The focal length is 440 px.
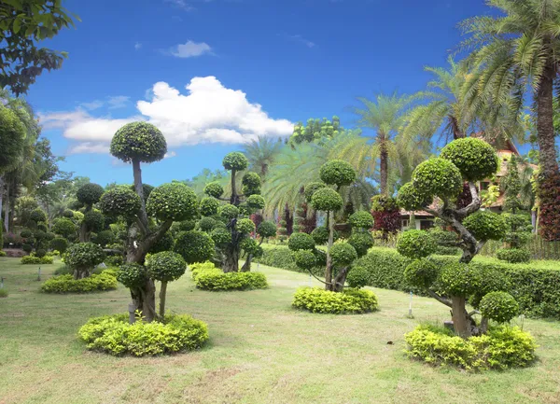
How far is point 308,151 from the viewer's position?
30938 mm

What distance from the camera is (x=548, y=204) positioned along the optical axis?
14172mm

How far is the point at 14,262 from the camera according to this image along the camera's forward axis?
24.3 m

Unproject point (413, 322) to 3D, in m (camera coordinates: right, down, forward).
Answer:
(3.01, 2.71, 9.84)

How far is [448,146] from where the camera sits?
7500 mm

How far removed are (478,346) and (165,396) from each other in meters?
4.49

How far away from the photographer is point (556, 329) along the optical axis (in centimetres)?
927

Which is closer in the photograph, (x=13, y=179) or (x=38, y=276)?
(x=38, y=276)

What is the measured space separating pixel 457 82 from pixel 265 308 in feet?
45.5

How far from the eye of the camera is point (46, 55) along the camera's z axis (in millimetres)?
8195

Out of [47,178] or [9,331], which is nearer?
[9,331]

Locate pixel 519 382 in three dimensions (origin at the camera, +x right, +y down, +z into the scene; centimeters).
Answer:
(322, 243, 589)

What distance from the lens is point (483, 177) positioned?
7.28 m

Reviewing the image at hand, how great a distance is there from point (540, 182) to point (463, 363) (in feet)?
35.1

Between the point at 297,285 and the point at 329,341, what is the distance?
30.5 feet

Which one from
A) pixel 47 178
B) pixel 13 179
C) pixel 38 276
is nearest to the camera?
pixel 38 276

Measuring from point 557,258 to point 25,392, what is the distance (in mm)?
14591

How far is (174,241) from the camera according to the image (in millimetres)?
8141

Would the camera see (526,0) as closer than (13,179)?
Yes

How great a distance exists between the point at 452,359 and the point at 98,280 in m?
11.6

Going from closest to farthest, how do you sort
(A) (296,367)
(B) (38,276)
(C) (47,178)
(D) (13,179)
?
(A) (296,367) → (B) (38,276) → (D) (13,179) → (C) (47,178)

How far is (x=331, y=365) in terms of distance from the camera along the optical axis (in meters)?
6.52

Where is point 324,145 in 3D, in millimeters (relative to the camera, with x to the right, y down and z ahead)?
(2788, -3580, 27500)
